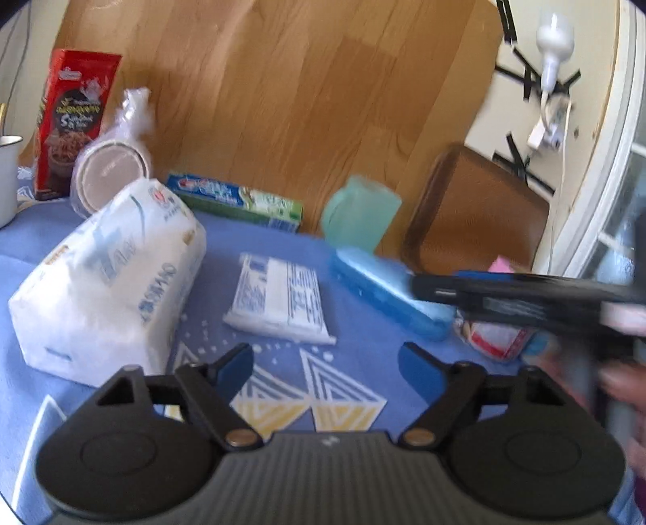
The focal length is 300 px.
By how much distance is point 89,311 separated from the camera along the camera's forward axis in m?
0.09

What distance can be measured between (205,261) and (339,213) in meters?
0.20

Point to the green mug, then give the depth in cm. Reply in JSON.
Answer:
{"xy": [359, 213], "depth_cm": 37.8}

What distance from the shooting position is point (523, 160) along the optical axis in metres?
0.48

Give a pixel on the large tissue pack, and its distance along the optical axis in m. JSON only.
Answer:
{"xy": [108, 278], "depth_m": 0.113}

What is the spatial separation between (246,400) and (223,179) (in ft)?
1.20

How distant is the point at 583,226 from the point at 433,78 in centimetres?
54.8

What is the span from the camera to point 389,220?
0.41 metres

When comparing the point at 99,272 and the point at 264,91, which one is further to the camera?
the point at 264,91

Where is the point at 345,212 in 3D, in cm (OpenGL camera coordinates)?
(2.0, 8.3, -38.3)

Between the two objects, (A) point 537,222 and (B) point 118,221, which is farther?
(A) point 537,222

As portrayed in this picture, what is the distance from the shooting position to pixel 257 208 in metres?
0.38

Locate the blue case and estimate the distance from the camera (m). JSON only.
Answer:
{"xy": [387, 291], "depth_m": 0.277}

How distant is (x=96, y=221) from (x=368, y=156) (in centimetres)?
41.1

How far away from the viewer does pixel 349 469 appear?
0.05m

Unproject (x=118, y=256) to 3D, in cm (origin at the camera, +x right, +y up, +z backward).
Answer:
(-10.7, 1.0, -12.4)

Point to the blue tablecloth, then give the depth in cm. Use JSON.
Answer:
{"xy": [355, 359], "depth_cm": 21.4}

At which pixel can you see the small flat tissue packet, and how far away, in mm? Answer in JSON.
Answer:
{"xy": [279, 299], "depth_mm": 223}

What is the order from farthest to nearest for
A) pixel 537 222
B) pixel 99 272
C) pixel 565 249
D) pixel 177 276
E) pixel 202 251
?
1. pixel 565 249
2. pixel 537 222
3. pixel 202 251
4. pixel 177 276
5. pixel 99 272

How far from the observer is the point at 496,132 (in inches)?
17.85

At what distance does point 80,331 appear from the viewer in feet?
0.29

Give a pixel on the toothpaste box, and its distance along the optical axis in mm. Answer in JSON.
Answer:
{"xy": [238, 199], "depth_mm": 376}

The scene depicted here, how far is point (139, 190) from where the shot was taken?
147 millimetres
